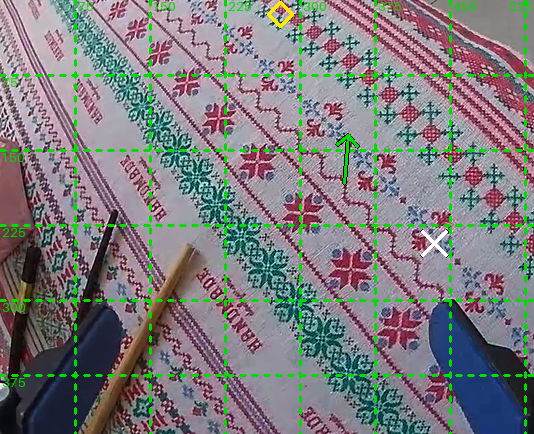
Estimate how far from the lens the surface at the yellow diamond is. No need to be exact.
approximately 17 cm
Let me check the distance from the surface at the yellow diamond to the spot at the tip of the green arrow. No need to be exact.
approximately 7 cm
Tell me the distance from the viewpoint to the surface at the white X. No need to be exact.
approximately 13 cm
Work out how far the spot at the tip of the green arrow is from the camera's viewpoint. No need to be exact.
approximately 15 cm
